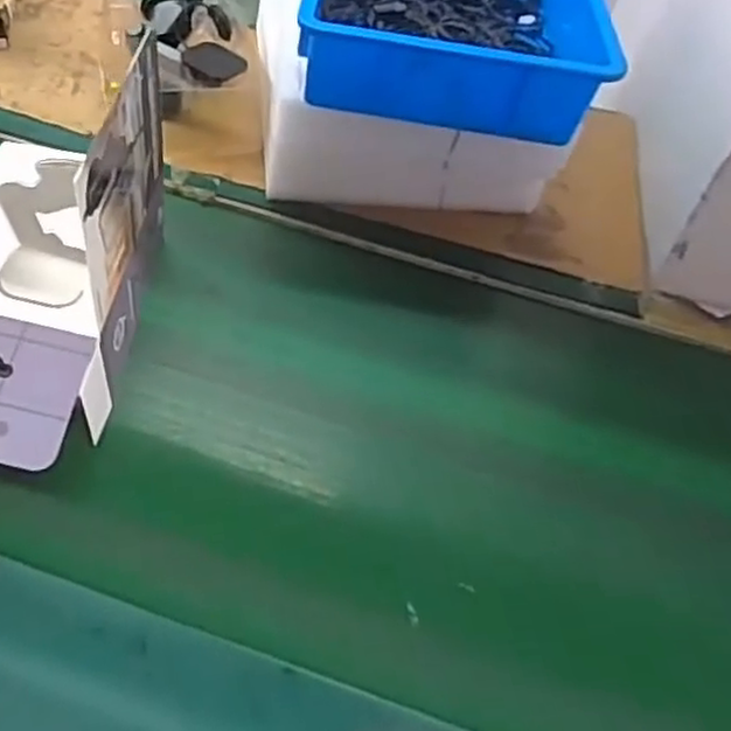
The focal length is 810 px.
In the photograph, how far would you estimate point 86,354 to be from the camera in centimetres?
57.1

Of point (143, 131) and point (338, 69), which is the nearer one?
point (143, 131)

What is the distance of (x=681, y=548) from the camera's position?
693mm

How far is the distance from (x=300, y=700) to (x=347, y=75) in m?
0.47

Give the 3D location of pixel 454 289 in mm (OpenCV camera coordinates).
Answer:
(89, -86, 872)

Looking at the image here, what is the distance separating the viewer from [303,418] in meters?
0.73

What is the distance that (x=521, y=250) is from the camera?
88.0 cm

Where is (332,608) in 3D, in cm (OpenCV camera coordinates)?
(-2.8, 16.0, 60.0)

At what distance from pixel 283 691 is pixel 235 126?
0.57m

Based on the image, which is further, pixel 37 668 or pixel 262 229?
pixel 262 229

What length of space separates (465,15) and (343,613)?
590 mm

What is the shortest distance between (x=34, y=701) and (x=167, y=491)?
159 mm

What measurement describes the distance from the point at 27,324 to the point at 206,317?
0.709ft

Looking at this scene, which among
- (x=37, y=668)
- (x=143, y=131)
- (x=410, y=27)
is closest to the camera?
(x=37, y=668)

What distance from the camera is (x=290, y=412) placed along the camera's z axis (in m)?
0.72

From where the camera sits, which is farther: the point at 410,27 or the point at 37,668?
the point at 410,27

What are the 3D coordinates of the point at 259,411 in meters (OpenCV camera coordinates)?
(-0.093, 0.035, 0.706)

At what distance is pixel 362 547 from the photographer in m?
0.62

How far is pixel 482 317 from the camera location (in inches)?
34.30

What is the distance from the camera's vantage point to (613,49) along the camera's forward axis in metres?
0.69

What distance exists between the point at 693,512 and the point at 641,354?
202 mm

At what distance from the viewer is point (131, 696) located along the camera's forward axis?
1.715 feet

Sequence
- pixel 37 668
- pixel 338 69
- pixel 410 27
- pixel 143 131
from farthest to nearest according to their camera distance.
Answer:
pixel 410 27 → pixel 338 69 → pixel 143 131 → pixel 37 668
